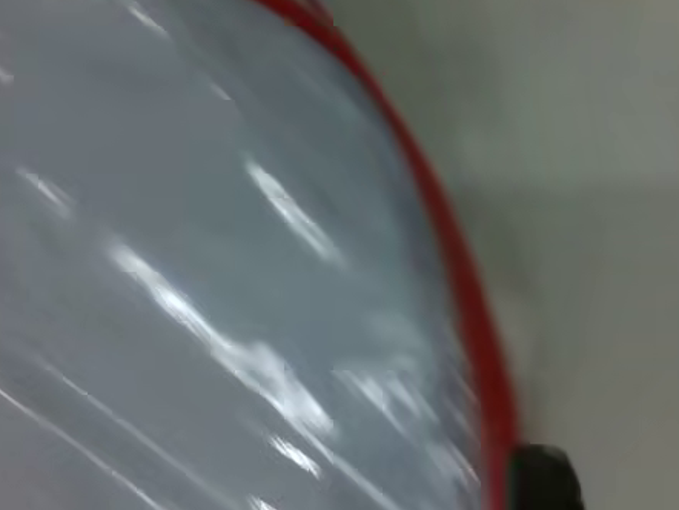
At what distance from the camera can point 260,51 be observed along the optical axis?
264 mm

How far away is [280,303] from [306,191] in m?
0.032

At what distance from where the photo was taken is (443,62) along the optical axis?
267mm

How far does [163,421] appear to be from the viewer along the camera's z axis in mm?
262

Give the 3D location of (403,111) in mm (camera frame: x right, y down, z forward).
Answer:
(18, -41, 267)

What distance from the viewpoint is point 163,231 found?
0.262m

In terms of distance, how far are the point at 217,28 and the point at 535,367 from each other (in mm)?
131

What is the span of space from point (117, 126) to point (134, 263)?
3.8 cm

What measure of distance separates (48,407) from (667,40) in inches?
7.97

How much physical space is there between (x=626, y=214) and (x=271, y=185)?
0.331 ft

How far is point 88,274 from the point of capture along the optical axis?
26.4 cm

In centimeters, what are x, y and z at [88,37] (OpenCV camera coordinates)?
(-6.9, -6.0, 26.3)

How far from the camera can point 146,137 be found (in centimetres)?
26.2

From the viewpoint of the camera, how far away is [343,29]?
26.9cm

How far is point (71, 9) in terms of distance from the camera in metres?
0.263

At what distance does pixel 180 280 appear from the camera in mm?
262

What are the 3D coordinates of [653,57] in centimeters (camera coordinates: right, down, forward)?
(9.0, -5.6, 26.5)

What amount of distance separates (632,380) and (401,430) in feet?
0.221
